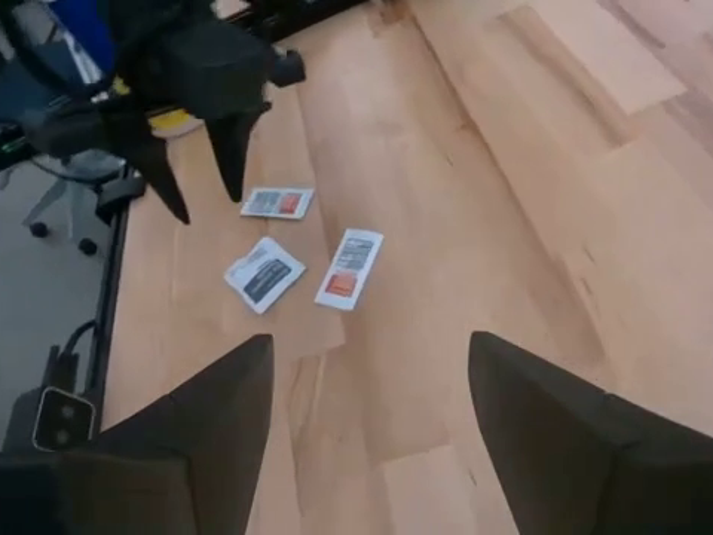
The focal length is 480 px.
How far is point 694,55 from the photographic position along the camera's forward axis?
358mm

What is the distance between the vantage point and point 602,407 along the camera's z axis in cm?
7.2

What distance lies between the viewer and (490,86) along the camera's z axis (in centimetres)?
40.6

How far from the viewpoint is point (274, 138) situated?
1.516 feet

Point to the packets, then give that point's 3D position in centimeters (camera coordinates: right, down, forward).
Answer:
(265, 274), at (-7.1, 0.5, 36.8)

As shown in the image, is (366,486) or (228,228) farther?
(228,228)

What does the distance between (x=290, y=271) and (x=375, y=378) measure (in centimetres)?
11.1

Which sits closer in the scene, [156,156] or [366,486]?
[366,486]

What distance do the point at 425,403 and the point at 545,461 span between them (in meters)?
0.208

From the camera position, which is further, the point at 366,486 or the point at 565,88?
the point at 565,88

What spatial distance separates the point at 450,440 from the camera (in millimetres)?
264

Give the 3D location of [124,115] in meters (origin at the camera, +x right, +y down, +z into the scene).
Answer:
(-0.136, -0.089, 0.272)

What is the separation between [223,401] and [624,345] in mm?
255

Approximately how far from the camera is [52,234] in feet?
6.469

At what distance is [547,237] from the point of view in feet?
1.029

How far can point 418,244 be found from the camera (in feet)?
1.121

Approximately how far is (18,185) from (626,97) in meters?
2.730

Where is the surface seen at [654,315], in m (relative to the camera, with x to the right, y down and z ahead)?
(0.161, 0.026, 0.268)
